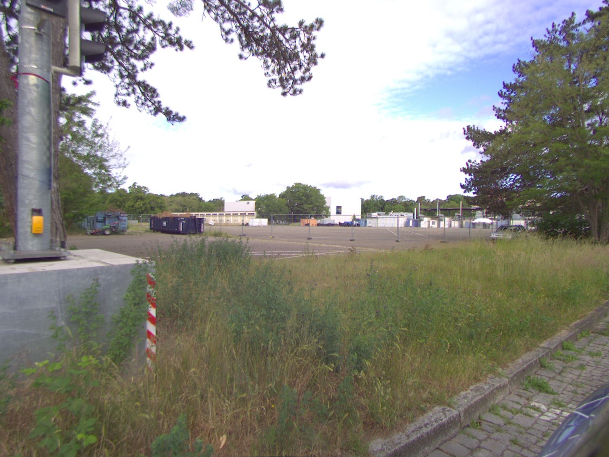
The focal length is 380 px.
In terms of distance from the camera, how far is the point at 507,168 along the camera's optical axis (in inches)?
1357

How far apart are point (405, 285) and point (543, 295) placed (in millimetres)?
2271

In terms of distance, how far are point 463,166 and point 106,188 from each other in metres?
30.1

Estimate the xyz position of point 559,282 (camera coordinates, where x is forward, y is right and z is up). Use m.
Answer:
(7.57, 4.85, -0.99)

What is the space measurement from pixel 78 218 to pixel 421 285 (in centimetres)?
2569

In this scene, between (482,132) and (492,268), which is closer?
(492,268)

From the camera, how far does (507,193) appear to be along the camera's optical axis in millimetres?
33385

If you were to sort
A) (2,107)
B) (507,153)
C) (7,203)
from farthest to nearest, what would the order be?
1. (507,153)
2. (7,203)
3. (2,107)

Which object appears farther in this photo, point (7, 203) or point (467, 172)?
point (467, 172)

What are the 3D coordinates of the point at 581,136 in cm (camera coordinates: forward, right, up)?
(2489, 1734, 557)

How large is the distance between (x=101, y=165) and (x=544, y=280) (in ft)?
83.0

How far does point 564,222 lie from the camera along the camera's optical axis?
89.7ft

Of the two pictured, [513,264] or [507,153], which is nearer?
[513,264]

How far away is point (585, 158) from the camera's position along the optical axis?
24364mm

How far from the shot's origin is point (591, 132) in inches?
976

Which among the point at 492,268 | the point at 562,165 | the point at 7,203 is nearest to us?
the point at 7,203

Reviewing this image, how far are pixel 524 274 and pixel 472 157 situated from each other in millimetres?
29367

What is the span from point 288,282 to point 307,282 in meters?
0.37

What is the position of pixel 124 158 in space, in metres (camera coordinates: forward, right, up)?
(27.60, -13.59, 5.06)

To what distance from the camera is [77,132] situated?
24897 mm

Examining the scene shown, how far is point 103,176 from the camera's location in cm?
2487

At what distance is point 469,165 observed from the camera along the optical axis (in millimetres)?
35016

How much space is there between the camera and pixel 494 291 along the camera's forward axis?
6.96 metres
